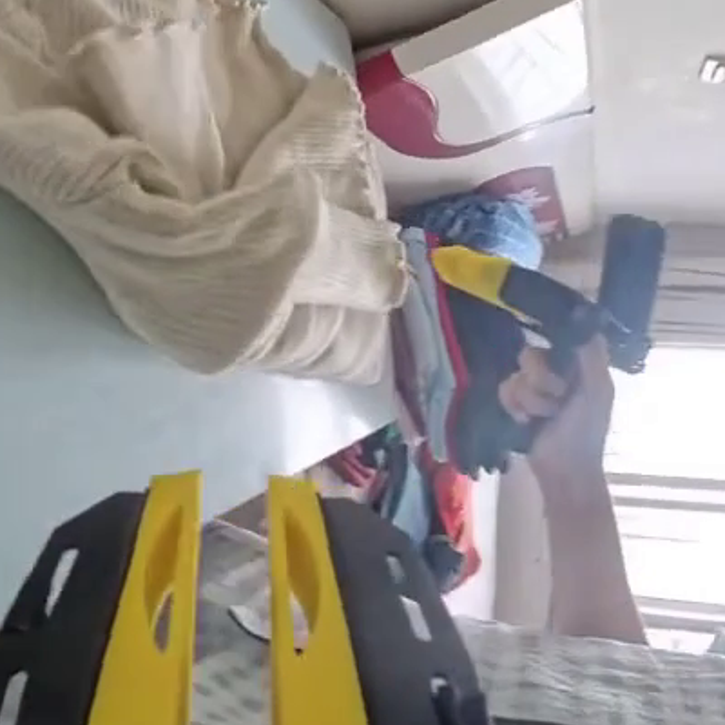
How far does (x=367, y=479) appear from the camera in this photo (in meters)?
1.086

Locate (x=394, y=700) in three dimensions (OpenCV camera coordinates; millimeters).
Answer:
(7, 50, 65)

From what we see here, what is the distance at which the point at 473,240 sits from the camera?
1269 mm

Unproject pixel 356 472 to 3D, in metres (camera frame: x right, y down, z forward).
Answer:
(-0.010, 0.224, 1.037)

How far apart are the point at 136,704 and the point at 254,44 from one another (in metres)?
0.527

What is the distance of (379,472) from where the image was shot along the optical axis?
44.25 inches

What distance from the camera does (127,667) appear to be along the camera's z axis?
0.199 ft

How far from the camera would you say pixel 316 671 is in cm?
6.8

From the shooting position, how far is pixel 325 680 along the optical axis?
0.219ft

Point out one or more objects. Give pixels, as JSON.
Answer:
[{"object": "beige ribbed sweater", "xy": [164, 171]}]

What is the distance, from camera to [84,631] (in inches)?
2.52

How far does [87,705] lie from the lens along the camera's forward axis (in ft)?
0.174
